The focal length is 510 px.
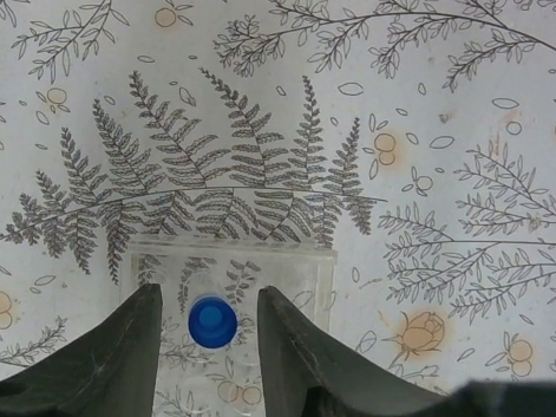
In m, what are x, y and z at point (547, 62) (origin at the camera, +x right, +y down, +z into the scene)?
(0.113, -0.062, 0.237)

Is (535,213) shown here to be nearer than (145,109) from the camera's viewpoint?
No

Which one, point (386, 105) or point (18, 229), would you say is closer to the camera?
point (18, 229)

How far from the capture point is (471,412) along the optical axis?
3.5 cm

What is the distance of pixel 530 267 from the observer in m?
0.236

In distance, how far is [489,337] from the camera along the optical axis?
23.3 cm

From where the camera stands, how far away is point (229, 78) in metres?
0.217

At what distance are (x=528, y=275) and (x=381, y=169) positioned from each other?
0.262ft

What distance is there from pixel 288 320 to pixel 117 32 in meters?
0.156

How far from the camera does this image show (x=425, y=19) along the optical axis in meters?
0.229

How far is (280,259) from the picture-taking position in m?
0.219

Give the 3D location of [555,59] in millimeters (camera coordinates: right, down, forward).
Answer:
(117, -63, 237)

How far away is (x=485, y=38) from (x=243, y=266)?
14.1 centimetres

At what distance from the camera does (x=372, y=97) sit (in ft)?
0.740

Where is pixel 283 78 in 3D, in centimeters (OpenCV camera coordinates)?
(0.2, -5.4, 22.0)

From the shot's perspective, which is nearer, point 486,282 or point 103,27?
point 103,27

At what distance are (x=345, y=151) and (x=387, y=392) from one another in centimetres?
15.9

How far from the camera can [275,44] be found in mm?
219

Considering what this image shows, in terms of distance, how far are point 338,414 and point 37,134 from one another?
189 mm

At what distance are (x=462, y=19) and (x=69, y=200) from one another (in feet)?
0.601

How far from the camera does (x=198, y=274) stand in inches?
8.42
